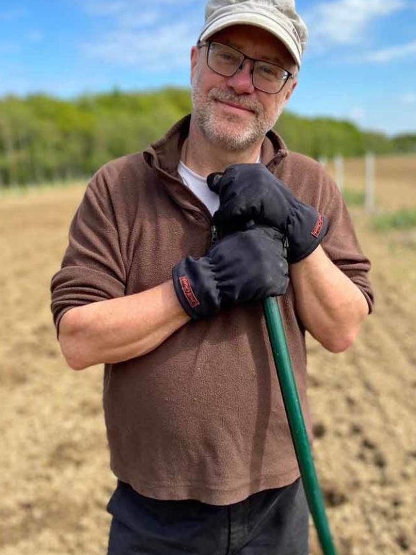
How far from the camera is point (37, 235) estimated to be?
16.6m

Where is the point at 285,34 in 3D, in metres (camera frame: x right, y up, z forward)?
(0.19, 0.60, 1.81)

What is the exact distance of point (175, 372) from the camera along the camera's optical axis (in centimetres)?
177

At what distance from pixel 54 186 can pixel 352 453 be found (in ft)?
198

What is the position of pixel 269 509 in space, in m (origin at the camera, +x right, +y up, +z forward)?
(0.17, -0.64, 1.93)

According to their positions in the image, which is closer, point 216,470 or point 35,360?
point 216,470

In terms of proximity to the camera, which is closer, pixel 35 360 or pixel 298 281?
pixel 298 281

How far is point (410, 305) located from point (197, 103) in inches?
250

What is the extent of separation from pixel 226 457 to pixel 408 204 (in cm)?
2101

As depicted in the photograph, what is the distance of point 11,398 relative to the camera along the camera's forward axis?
577 centimetres

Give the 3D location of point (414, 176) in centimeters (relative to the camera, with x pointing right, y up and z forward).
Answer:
(1354, 660, 4701)

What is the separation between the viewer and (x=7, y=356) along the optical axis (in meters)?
6.88

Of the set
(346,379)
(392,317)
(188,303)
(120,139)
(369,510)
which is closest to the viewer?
(188,303)

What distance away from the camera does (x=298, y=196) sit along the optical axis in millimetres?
2005

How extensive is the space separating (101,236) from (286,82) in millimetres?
639

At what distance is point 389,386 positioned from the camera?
216 inches

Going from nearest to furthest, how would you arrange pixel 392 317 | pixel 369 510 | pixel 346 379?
pixel 369 510 → pixel 346 379 → pixel 392 317

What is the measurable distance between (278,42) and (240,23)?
126mm

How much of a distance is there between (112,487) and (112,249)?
111 inches

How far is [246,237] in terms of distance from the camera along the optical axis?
1759 mm

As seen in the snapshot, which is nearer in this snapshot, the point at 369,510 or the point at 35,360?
the point at 369,510

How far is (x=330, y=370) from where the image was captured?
232 inches

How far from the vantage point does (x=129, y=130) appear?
80.3 m
